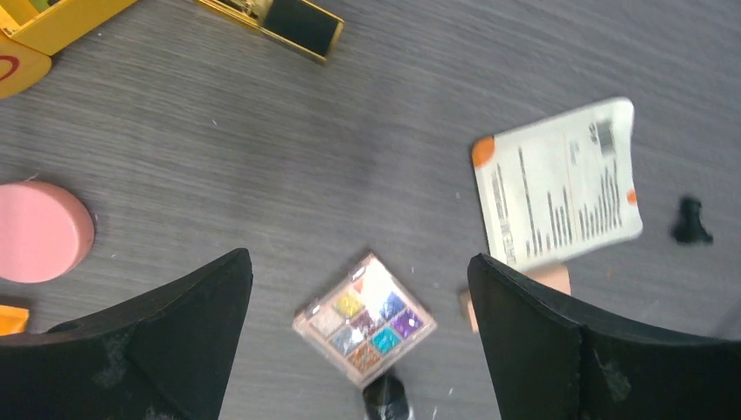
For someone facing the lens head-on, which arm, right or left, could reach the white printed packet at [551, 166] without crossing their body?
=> left
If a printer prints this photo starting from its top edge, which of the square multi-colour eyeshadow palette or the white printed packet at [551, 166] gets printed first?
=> the white printed packet
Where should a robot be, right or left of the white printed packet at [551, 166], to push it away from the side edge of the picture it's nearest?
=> right
